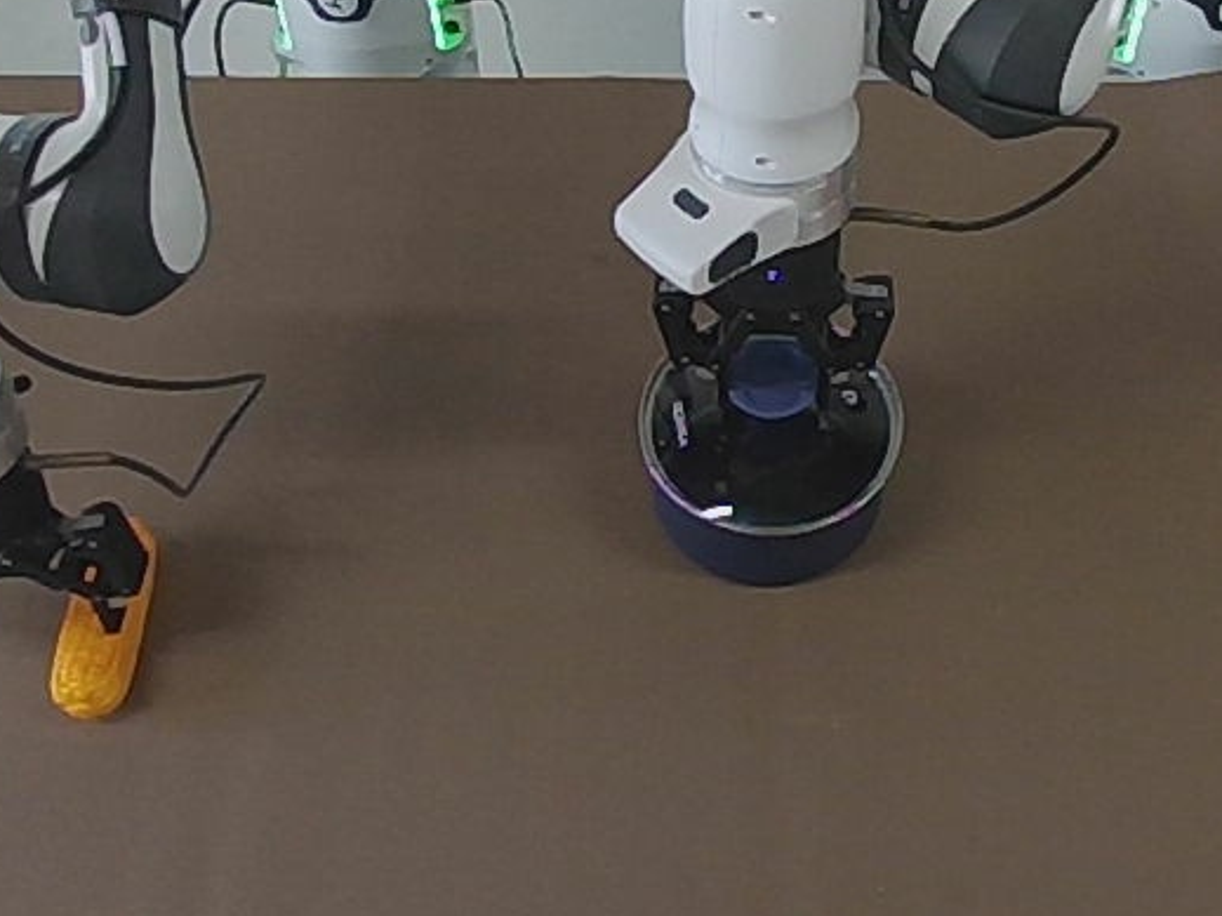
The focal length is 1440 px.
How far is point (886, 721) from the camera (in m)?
0.908
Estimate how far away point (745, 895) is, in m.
0.845
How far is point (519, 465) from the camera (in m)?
1.015
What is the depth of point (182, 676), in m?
0.919
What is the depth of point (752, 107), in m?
0.680
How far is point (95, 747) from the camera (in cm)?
89.0
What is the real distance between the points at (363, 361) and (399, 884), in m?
0.384
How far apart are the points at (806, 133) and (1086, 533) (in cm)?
42.6
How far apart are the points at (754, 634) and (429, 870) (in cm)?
24.3
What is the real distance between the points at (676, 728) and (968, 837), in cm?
18.9
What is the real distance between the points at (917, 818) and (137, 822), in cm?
46.7
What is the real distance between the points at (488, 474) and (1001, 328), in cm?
39.7
